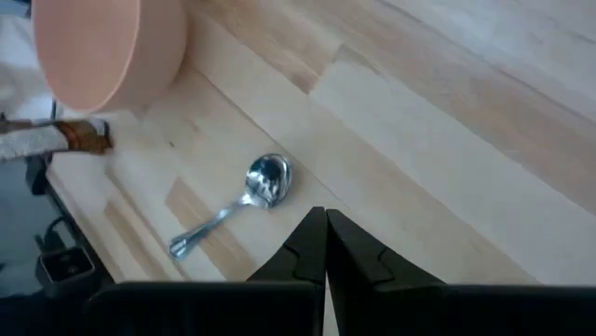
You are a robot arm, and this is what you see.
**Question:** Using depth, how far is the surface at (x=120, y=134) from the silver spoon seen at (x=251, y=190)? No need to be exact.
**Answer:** 0.20 m

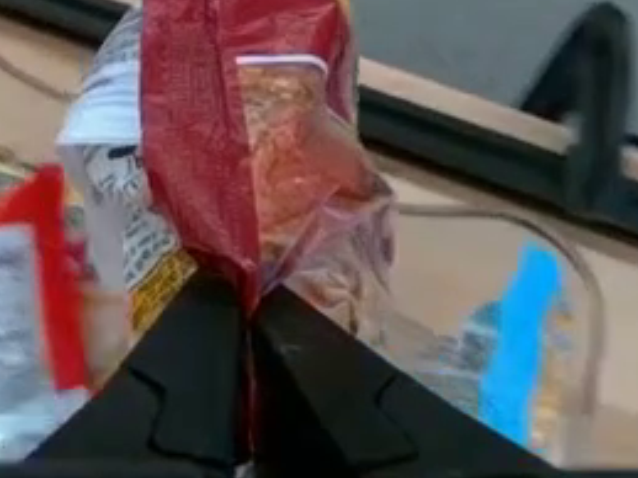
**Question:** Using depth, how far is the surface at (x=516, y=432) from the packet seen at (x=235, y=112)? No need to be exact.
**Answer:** 0.14 m

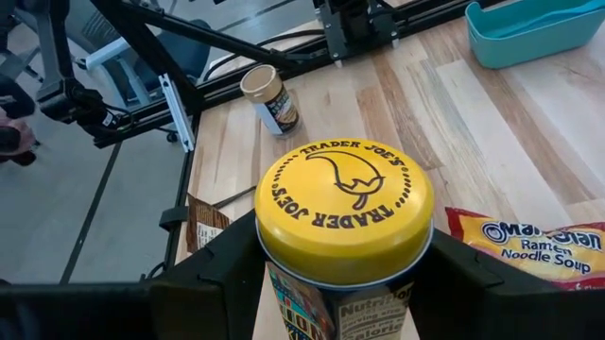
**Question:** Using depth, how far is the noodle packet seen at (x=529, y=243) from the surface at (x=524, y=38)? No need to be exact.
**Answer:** 0.29 m

